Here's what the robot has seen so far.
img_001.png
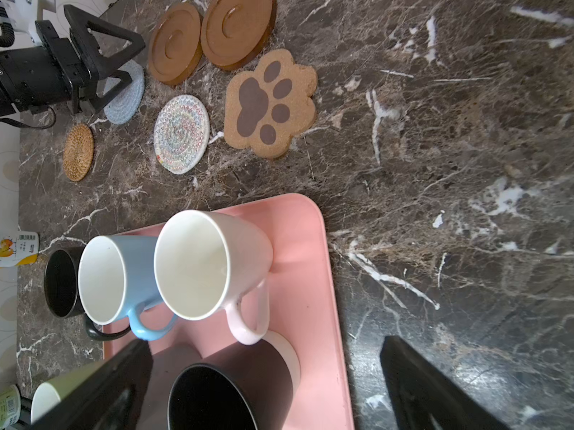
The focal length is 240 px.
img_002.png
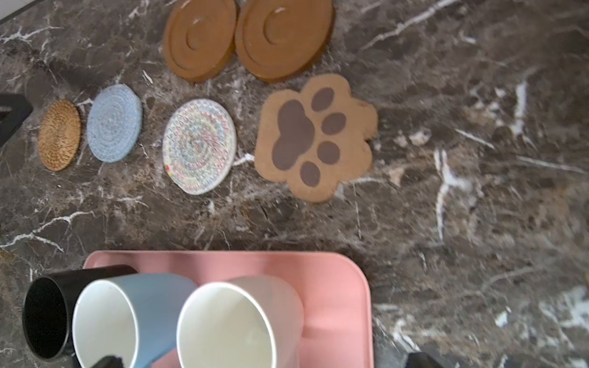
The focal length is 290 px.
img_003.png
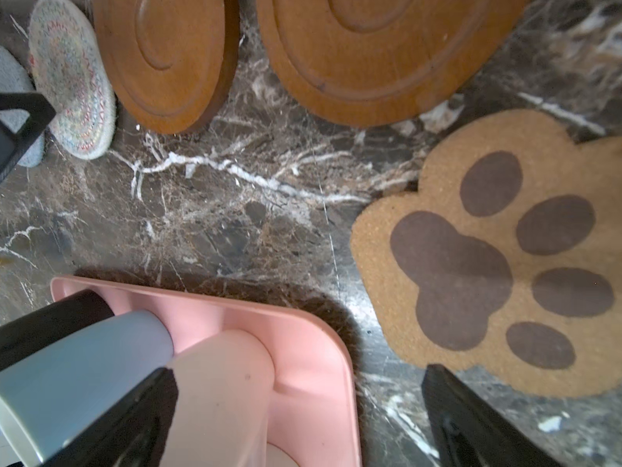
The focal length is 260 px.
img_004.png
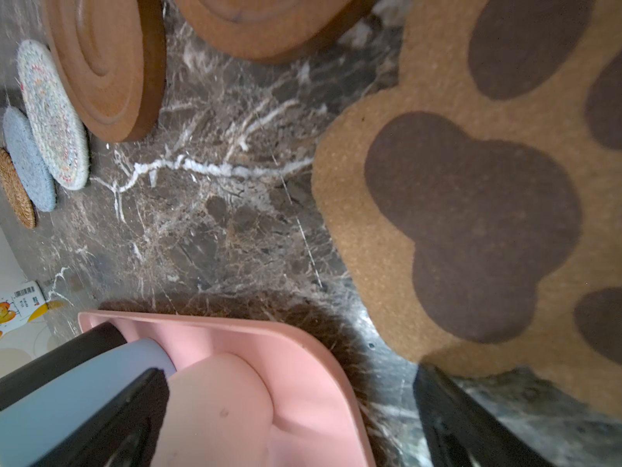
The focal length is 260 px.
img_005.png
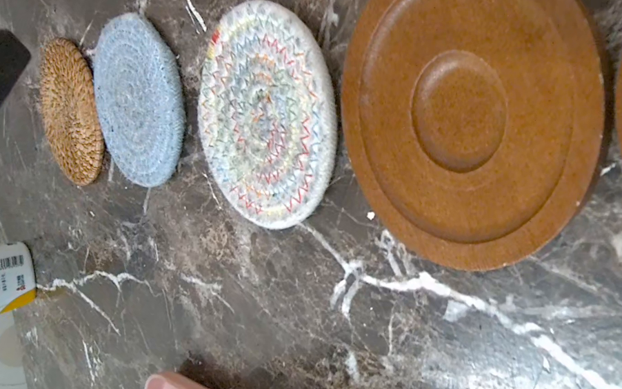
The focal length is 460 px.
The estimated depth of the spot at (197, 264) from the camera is 338 mm.
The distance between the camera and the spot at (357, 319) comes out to 230 mm.
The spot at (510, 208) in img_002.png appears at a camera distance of 242 mm.
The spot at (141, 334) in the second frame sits 218 mm from the camera.
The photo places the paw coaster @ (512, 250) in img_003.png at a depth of 113 mm.
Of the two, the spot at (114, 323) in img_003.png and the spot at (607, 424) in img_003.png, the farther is the spot at (114, 323) in img_003.png.
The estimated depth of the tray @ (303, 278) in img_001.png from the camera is 256 mm.
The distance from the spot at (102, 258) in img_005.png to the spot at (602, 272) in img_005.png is 411 mm.
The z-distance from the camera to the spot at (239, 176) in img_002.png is 325 mm.
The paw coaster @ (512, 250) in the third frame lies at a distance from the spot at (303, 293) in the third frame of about 109 mm.
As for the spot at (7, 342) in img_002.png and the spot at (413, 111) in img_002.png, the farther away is the spot at (7, 342) in img_002.png.
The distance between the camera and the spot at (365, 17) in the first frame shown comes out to 249 mm.
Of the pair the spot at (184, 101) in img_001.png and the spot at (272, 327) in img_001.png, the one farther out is the spot at (184, 101) in img_001.png.
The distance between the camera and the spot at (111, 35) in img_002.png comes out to 426 mm.
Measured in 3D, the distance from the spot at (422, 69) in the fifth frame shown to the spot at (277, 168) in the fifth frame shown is 99 mm.
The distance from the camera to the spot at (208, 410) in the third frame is 135 mm.
